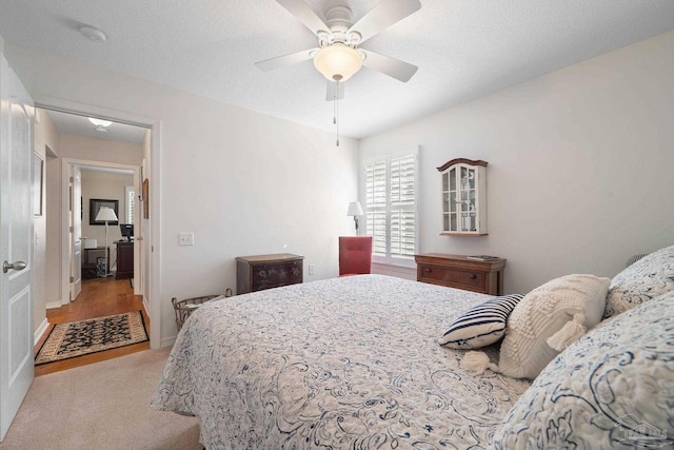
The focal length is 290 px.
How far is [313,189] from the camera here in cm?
404

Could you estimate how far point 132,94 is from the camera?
8.75 ft

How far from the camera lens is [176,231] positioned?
2.93 metres

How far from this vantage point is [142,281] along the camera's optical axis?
441 centimetres

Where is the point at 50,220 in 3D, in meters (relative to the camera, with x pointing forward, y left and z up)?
(4.00, 4.01, 0.06)

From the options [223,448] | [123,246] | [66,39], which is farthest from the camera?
[123,246]

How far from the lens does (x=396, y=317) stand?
1426 mm

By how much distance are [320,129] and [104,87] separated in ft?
7.90

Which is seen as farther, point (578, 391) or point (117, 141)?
point (117, 141)

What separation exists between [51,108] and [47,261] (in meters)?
2.75

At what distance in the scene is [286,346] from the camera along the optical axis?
1.08m

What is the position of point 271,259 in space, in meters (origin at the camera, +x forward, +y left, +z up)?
(3.17, 0.73, -0.38)

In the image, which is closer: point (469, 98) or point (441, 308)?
point (441, 308)

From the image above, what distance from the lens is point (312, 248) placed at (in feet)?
13.2

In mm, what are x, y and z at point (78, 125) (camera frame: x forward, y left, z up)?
(3902, 3528, 1351)

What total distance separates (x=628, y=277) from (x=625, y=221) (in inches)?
65.9

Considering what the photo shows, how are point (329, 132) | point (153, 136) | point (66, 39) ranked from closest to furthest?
point (66, 39), point (153, 136), point (329, 132)

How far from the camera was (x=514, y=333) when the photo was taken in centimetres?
94

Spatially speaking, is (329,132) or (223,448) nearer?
(223,448)

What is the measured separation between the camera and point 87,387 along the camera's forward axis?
2135 millimetres

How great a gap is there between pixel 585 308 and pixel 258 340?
1.11 m

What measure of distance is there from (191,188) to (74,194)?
3143mm

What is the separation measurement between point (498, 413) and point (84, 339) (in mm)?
3854
